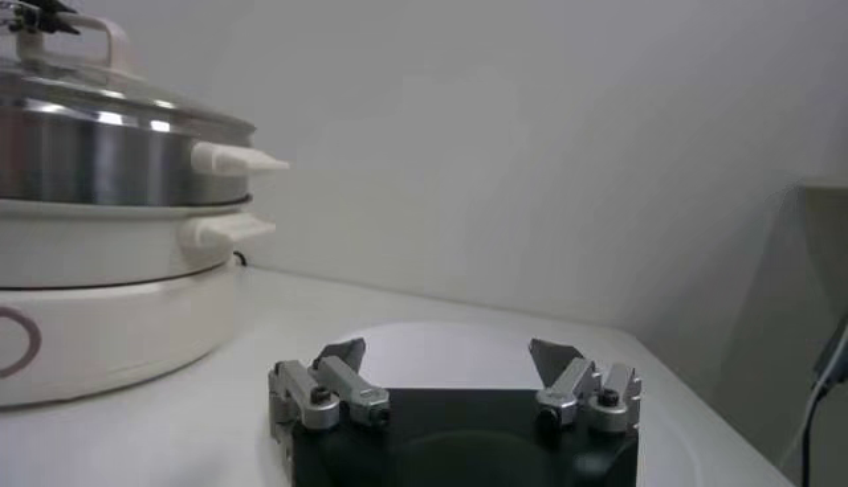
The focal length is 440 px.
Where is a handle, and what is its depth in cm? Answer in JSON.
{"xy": [219, 159], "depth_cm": 32.3}
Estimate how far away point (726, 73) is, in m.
0.62
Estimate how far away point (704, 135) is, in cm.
63.9
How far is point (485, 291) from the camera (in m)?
0.70
